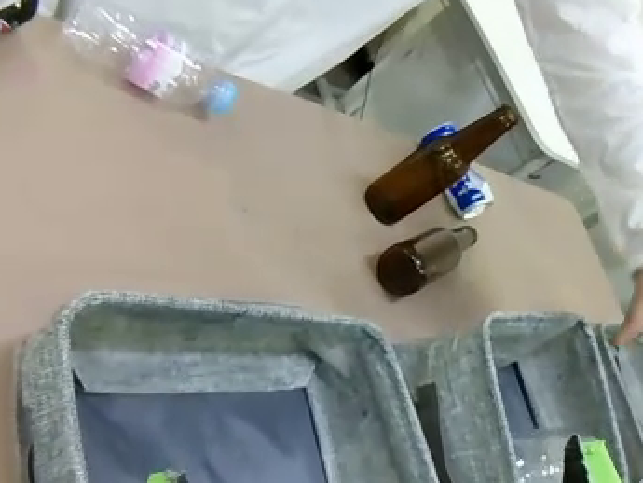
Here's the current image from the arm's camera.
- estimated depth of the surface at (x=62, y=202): 476 mm.
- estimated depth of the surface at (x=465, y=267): 833 mm.
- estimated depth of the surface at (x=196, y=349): 473 mm.
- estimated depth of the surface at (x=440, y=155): 699 mm.
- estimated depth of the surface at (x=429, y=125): 2435 mm.
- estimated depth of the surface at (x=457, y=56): 2320 mm.
